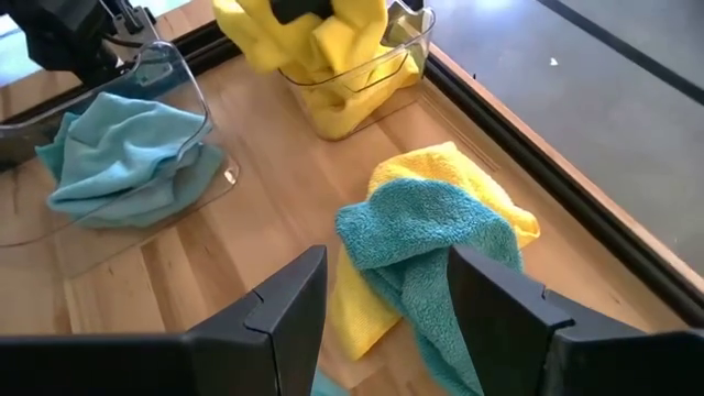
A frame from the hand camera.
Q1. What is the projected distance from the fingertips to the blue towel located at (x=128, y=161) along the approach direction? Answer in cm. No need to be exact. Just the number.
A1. 27

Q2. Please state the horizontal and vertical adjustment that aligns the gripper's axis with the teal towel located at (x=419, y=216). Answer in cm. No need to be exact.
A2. right by 4 and down by 6

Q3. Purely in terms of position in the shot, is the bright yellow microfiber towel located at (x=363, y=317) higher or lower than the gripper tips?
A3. Lower.

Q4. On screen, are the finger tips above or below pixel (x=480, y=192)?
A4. Below.

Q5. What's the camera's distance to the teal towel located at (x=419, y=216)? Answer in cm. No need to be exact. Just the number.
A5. 29

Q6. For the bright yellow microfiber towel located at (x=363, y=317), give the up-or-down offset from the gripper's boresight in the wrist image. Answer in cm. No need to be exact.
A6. down by 16

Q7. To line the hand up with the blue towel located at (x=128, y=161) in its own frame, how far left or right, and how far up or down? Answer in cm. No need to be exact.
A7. left by 25 and down by 4

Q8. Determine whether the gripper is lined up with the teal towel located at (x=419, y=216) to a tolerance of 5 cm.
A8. No.

